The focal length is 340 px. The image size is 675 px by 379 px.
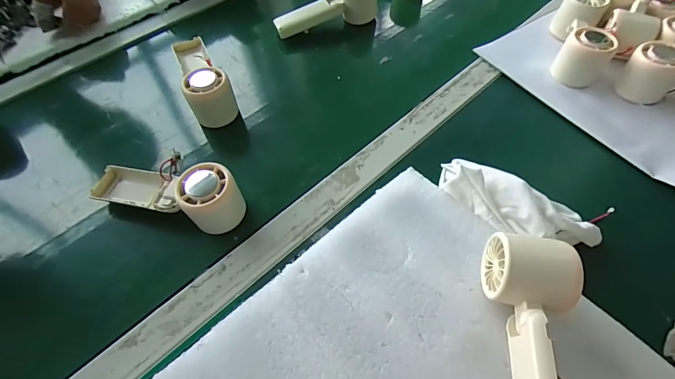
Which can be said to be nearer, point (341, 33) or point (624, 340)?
point (624, 340)

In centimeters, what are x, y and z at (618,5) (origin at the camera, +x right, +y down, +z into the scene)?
(38.1, -24.9, 46.4)

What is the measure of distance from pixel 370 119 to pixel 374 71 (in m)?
0.095

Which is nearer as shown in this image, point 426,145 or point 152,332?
point 152,332

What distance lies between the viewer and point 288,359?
0.260 metres

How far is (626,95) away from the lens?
1.436 feet

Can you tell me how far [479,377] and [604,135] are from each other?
1.099 ft

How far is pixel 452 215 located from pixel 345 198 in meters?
0.111

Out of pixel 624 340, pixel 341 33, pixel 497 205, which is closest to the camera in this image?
pixel 624 340

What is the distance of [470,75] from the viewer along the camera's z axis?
0.472 m

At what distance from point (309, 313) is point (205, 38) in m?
0.610

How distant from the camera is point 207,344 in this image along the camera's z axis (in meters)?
0.267

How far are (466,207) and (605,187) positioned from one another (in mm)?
164

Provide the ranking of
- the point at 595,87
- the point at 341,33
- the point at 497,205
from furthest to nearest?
1. the point at 341,33
2. the point at 595,87
3. the point at 497,205

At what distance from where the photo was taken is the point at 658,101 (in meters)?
0.436

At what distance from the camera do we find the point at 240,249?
345mm

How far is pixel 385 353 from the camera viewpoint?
0.859 feet

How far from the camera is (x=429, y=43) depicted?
0.533 metres

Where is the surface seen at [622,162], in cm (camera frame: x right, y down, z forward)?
(32.1, -3.0, 38.5)

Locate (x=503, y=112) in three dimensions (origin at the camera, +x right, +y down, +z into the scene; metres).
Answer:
(0.211, -0.097, 0.434)

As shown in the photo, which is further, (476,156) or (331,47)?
(331,47)

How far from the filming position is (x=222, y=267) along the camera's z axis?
33.2cm

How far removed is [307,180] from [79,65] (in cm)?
44.1
